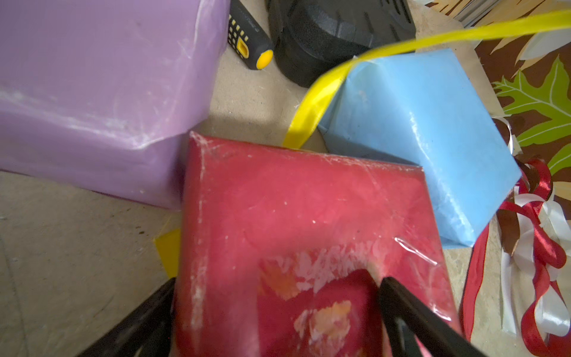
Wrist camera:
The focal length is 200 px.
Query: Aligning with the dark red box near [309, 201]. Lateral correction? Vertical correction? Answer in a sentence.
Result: Relative to where the gripper currently aims, the dark red box near [309, 201] lies 1.1 cm to the right and 4.1 cm up.
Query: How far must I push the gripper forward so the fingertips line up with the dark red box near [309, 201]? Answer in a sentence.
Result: The forward offset of the dark red box near [309, 201] from the gripper's fingertips along the tool axis is 0.9 cm.
